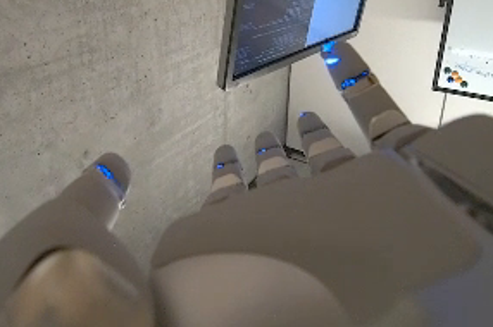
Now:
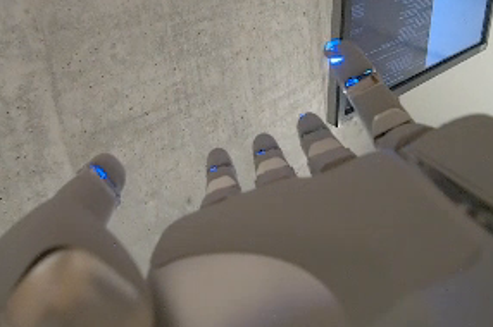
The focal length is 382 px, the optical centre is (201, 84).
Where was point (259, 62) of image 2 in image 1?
[166, 24]
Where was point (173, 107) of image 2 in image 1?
[75, 60]
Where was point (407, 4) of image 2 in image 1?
out of view
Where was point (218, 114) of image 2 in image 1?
[121, 71]
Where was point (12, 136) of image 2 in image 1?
out of view
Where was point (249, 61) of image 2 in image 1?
[156, 22]
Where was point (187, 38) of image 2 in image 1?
out of view
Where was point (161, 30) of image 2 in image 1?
out of view
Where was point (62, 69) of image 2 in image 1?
out of view
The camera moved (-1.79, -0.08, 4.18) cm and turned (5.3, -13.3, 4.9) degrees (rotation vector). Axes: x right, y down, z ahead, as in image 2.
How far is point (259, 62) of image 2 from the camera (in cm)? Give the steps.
In image 1: (166, 24)
Lens distortion: small, but non-square pixels can throw off triangulation
Depth by eye ≈ 138.6 cm
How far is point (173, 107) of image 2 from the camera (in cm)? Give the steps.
In image 1: (75, 60)
Lens distortion: small
With the camera's turn undone = (75, 60) rotated by (-5.3, 13.3, -4.9) degrees = (168, 102)
Disparity in x = 168 − 173 = -5 px, too small to triangulate
Depth by eye ≈ 113.8 cm
